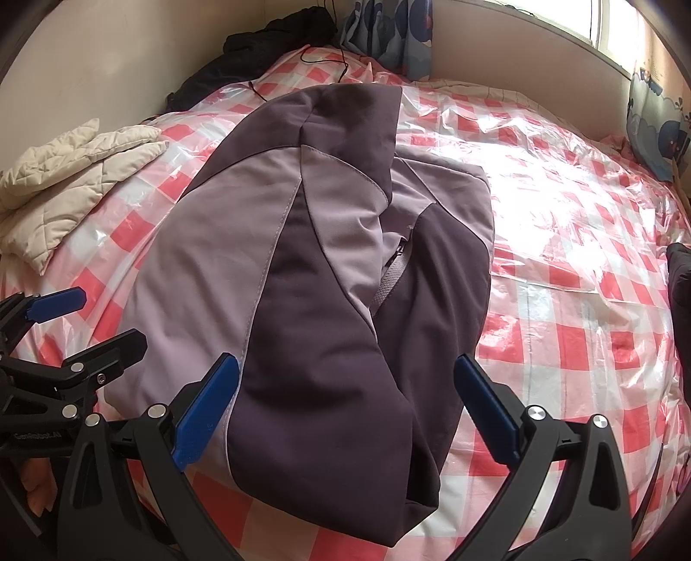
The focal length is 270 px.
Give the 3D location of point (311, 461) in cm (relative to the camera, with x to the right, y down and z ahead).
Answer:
(-1.7, 10.0, 12.5)

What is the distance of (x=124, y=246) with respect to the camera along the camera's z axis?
0.33 meters

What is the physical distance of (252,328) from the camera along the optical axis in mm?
174

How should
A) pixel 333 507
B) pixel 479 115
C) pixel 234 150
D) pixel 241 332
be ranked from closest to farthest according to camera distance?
pixel 333 507, pixel 241 332, pixel 234 150, pixel 479 115

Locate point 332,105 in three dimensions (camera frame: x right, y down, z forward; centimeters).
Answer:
(-1.0, -19.1, 23.9)

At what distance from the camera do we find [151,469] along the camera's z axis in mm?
41

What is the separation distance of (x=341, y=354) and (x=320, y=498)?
91 mm

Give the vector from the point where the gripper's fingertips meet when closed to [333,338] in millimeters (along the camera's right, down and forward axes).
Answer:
(-6, -2, 37)

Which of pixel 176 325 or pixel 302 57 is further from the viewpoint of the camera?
pixel 302 57

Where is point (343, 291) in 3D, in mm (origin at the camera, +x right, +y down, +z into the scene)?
(2, 5, 185)

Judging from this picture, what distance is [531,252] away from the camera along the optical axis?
0.34 meters

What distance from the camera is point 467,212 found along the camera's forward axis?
267 mm

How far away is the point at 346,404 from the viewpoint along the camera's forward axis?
14.4cm

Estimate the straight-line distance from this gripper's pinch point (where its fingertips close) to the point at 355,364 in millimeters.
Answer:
33

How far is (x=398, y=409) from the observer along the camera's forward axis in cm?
14.3

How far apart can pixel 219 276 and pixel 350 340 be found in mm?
112

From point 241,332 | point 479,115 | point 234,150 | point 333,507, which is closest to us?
point 333,507

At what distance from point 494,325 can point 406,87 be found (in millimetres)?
783

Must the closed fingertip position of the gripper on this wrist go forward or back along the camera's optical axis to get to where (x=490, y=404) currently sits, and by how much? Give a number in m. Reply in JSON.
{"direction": "back", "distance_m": 0.055}

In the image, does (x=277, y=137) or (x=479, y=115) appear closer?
(x=277, y=137)

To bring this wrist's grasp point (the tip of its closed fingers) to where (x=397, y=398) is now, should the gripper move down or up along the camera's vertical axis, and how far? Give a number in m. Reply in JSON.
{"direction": "down", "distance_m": 0.033}

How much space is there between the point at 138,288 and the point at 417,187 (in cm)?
32.0

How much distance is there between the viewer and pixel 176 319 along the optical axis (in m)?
0.19

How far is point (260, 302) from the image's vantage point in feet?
0.59

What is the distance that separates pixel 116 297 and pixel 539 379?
57.7 cm

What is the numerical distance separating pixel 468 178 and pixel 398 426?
0.948ft

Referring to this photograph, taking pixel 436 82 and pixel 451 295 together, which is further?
pixel 436 82
